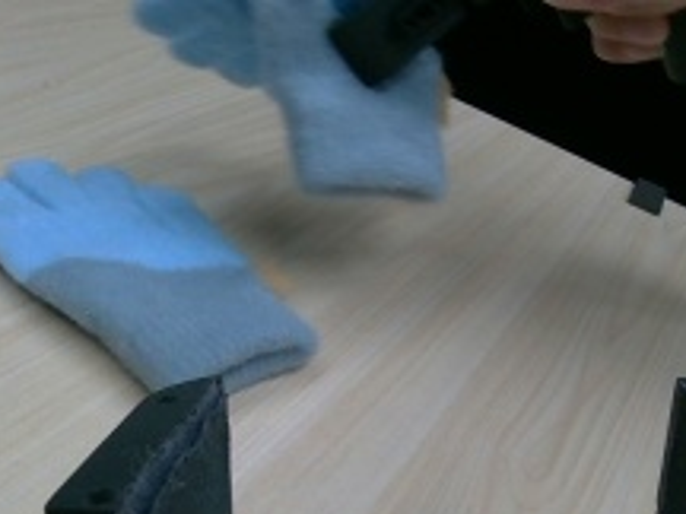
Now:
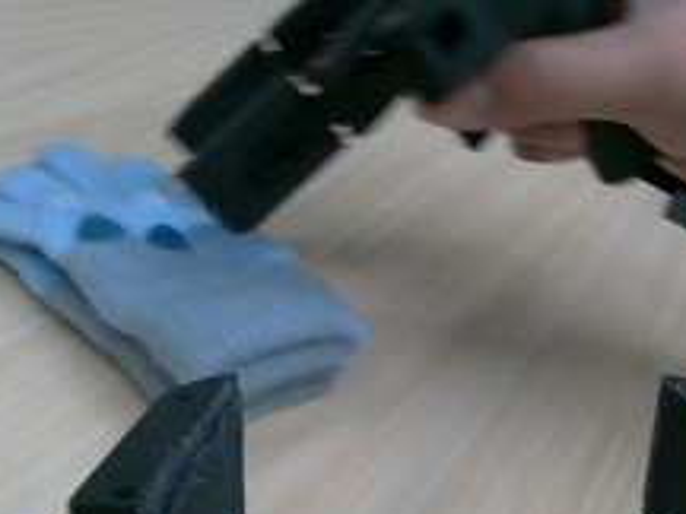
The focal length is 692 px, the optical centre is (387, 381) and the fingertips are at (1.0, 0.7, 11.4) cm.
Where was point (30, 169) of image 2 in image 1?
[4, 183]
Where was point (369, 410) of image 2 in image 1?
[347, 383]
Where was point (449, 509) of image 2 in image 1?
[426, 471]
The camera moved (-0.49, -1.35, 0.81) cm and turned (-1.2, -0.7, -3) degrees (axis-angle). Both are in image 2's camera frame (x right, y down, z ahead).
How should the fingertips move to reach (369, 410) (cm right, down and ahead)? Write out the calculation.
Same point in image 1: (347, 383)
Lens distortion: small
Corrected for the turn = (347, 383) rotated by (1.2, 0.7, 3) degrees = (356, 367)
Parallax in y = 367 - 410 = -43 px
Pixels from centre = 367 - 381 = -14 px
Depth = (focal length * move down - pixels from centre * move ahead) / parallax = (692 * (-1.35) - (-14) * 0.81) / (-43) = (-934.2 - (-11.34)) / (-43) = -922.86 / (-43) = 21.5 cm
Right of the camera = (x - centre x) * depth / focal length = (369 - 387) * 21.5 / 692 = -0.6 cm
Down from the camera = (y - centre y) * depth / focal length = (410 - 381) * 21.5 / 692 = 0.9 cm
Offset = (right, down, depth) - fingertips = (-0.6, 0.9, 21.5) - (1.0, 0.7, 11.4) = (-1.6, 0.2, 10.1) cm
Between the fingers? no
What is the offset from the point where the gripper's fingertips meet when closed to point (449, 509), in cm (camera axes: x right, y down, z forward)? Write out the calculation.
Same point in image 1: (426, 471)
Lens distortion: small
Corrected for the turn = (426, 471) rotated by (1.2, 0.7, 3) degrees = (430, 458)
Parallax in y = 458 - 509 = -51 px
Pixels from centre = 458 - 381 = 77 px
Depth = (focal length * move down - pixels from centre * move ahead) / parallax = (692 * (-1.35) - 77 * 0.81) / (-51) = (-934.2 - 62.37) / (-51) = -996.57 / (-51) = 19.5 cm
Right of the camera = (x - centre x) * depth / focal length = (449 - 387) * 19.5 / 692 = 1.7 cm
Down from the camera = (y - centre y) * depth / focal length = (509 - 381) * 19.5 / 692 = 3.6 cm
Offset = (right, down, depth) - fingertips = (1.7, 3.6, 19.5) - (1.0, 0.7, 11.4) = (0.7, 2.9, 8.1) cm
Between the fingers? no
